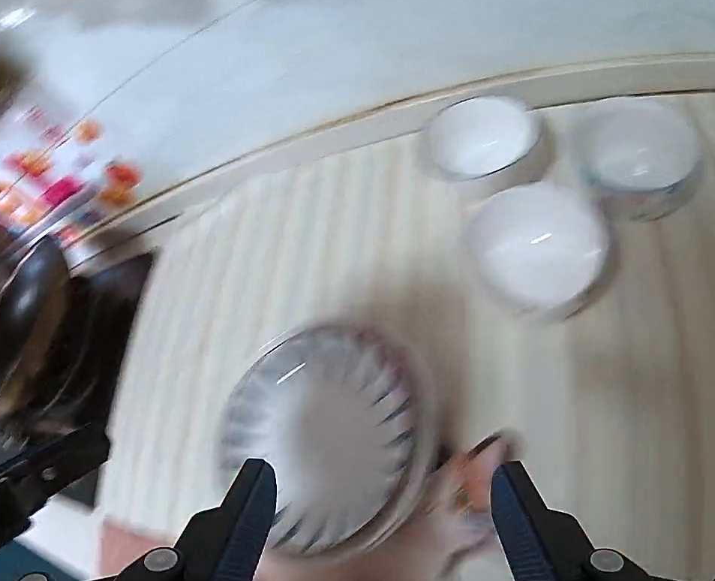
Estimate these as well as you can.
Please identify which of the point at x=427, y=352 and the point at x=621, y=426 is nearest the camera.
=> the point at x=621, y=426
Where along the depth axis is the point at x=422, y=321, counting from the camera, in inches?
=> around 15.8 inches
Work out how far the point at x=210, y=312 is from the point at x=454, y=312. Measure in inches.
=> around 12.0 inches
Where along the depth axis is the point at x=711, y=173, counting from the camera, in inches?
=> around 13.0 inches
Measure the straight-line distance from the point at x=427, y=352 to the point at x=301, y=49. Measure in inches.
=> around 13.3 inches
From where this photo was taken, how far away is the point at x=210, y=312, in inches?
=> around 21.4 inches
What's the camera's distance to the point at x=454, y=312, in inches?
=> around 15.4 inches
